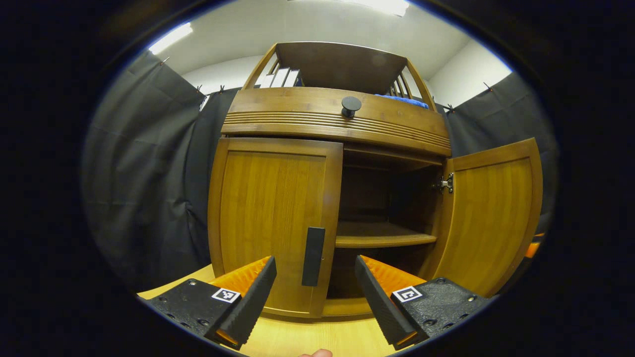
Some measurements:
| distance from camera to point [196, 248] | 77.4 cm. |
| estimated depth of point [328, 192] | 29.6 cm. |
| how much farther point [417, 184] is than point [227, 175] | 13.3 cm. |
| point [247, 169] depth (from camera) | 29.9 cm. |
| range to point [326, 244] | 28.3 cm. |
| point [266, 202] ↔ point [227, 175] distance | 10.8 cm. |
